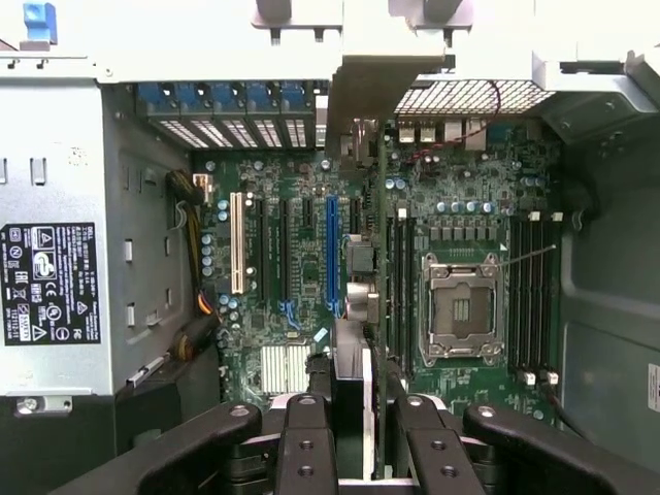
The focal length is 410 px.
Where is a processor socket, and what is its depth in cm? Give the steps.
Position in the image: (461, 299)
Endpoints: (460, 264), (460, 357)
Span in pixels = 357 − 264 = 93 px
Physical span ≈ 8.3 cm
Depth = focal length × physical span / span in pixels = 410 × 8.3 / 93 = 36.6 cm
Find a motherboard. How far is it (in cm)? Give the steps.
Position in the image: (470, 250)
Endpoints: (202, 271), (558, 271)
Span in pixels = 558 − 202 = 356 px
Physical span ≈ 31.6 cm
Depth = focal length × physical span / span in pixels = 410 × 31.6 / 356 = 36.4 cm
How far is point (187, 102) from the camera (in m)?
0.237
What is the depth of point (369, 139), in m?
0.127
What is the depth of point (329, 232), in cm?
34.7
